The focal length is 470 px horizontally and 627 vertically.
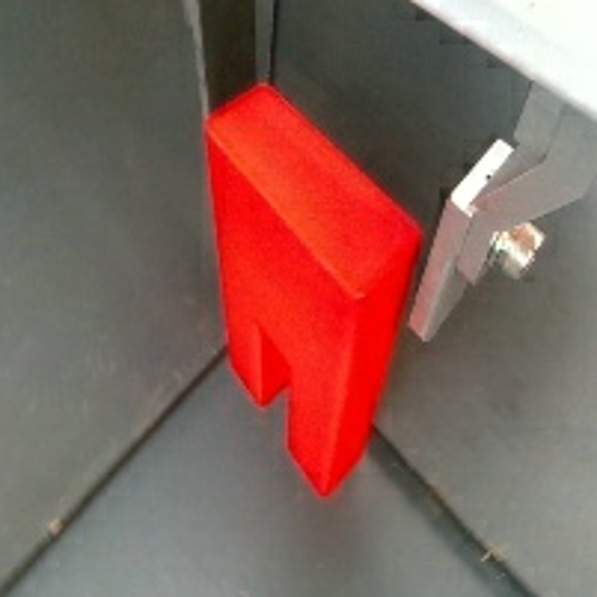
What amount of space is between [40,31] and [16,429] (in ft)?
0.344

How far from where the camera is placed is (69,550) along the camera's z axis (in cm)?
17.2

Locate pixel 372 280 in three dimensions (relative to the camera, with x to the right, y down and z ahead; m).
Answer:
(0.017, -0.003, 0.110)

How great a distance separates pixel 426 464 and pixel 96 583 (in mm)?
126

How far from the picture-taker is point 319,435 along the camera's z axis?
0.159 m

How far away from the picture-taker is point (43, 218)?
0.529ft

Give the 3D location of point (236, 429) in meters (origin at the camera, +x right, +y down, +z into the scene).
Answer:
(-0.026, 0.041, 0.196)

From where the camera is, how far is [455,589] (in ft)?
0.564

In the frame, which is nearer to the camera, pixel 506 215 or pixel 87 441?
pixel 506 215

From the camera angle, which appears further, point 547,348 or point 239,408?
point 239,408

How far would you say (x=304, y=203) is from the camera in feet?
0.387

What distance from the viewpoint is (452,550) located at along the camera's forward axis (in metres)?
0.177

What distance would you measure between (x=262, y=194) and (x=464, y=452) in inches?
4.27

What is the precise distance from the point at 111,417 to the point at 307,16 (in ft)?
0.502

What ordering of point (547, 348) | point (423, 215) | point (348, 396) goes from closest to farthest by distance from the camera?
point (348, 396)
point (547, 348)
point (423, 215)

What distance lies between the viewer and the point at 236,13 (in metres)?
0.144

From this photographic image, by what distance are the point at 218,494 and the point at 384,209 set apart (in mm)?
113

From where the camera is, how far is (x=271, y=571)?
0.564 ft

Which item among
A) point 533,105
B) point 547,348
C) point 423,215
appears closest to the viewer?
point 533,105

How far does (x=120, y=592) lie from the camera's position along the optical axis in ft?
0.545

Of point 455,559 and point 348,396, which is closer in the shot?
point 348,396

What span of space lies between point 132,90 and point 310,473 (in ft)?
0.434

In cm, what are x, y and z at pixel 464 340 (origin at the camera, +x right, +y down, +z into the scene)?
(6.2, 1.2, 17.4)
